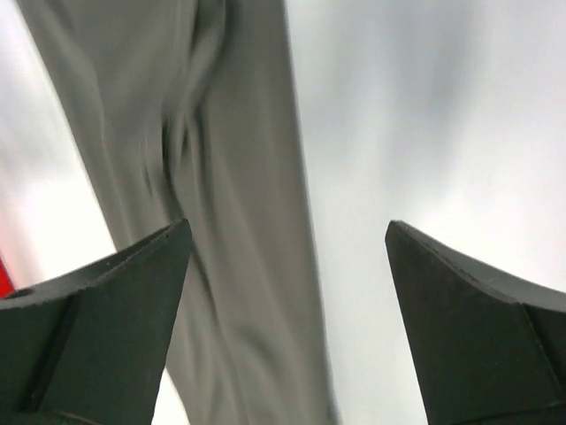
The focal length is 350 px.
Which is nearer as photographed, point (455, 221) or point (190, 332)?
point (455, 221)

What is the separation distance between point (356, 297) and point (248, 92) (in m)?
0.166

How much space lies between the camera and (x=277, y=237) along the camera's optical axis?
25.5 cm

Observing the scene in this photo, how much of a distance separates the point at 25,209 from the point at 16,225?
0.038 metres

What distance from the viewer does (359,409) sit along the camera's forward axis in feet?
0.905

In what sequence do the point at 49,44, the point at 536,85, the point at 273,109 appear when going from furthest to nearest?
the point at 49,44
the point at 273,109
the point at 536,85

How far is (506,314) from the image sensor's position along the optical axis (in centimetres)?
6.2

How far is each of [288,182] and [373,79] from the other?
86 mm

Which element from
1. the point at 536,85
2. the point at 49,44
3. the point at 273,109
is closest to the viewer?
the point at 536,85

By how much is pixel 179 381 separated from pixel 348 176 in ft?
0.933

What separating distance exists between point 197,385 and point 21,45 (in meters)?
0.371

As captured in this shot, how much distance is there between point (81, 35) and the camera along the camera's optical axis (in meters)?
0.279

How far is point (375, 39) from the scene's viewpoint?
7.91 inches

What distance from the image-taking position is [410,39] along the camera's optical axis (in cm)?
19.4

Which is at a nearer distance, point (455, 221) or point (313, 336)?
point (455, 221)

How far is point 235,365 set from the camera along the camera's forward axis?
0.311 meters

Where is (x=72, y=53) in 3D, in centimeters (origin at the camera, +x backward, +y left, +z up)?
(-28.8, 17.6, 13.0)

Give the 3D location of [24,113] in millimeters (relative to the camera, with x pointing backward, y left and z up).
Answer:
(-346, 261, 96)

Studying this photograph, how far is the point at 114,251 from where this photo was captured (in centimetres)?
34.1

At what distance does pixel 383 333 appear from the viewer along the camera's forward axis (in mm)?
248

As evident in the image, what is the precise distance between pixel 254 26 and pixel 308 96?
5.6cm

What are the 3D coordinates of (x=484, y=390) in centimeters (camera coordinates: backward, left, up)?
(-7.0, -4.3, -3.9)

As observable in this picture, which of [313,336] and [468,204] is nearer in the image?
[468,204]
